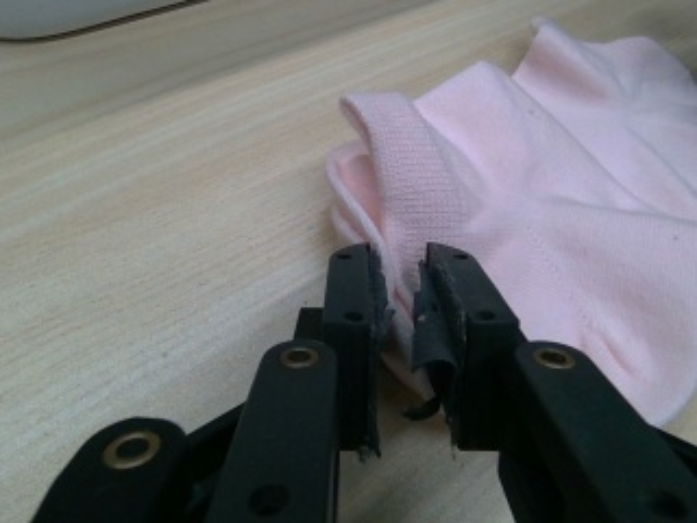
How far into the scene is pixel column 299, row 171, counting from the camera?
That's 14 cm.
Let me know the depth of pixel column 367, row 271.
It's roughly 9 cm from the lens.
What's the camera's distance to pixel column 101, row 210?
Approximately 12 cm.
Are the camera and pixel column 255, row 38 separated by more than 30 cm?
No.
